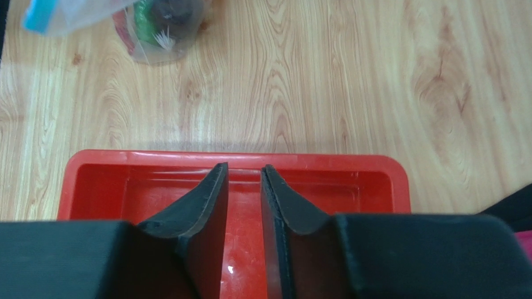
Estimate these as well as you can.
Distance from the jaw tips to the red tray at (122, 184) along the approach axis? About 0.082 metres.
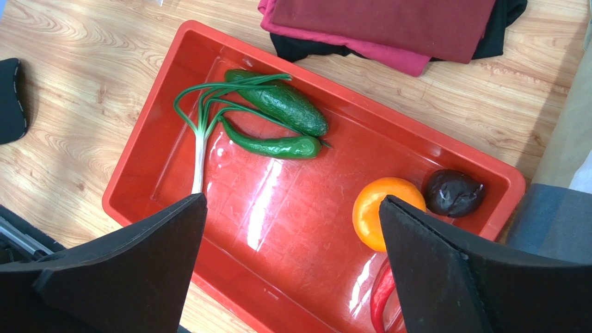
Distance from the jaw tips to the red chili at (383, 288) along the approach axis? About 0.032 metres.
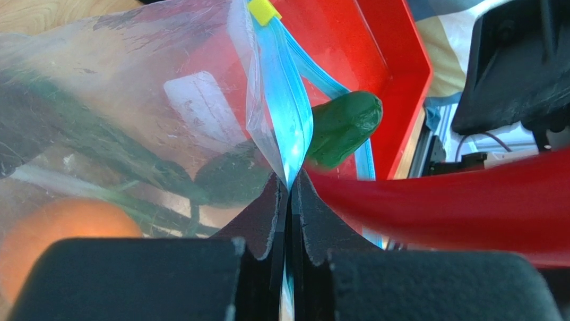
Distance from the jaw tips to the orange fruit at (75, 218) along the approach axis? About 0.019 metres.
